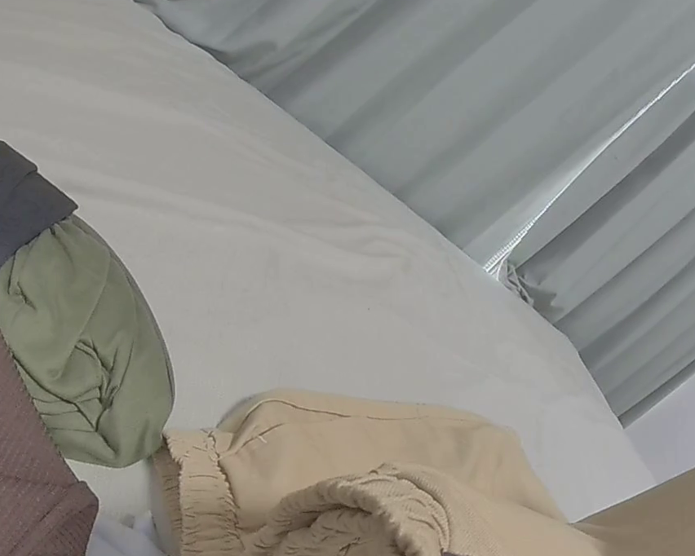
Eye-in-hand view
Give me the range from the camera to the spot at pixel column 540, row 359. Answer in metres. 1.0
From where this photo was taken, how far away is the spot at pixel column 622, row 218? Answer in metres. 1.3
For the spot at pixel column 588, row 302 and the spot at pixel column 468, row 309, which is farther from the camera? spot at pixel column 588, row 302
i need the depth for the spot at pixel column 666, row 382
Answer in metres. 1.7
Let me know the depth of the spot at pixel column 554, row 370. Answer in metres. 1.0
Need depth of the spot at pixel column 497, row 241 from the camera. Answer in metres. 1.3
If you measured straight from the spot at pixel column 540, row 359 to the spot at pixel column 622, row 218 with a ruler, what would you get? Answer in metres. 0.7
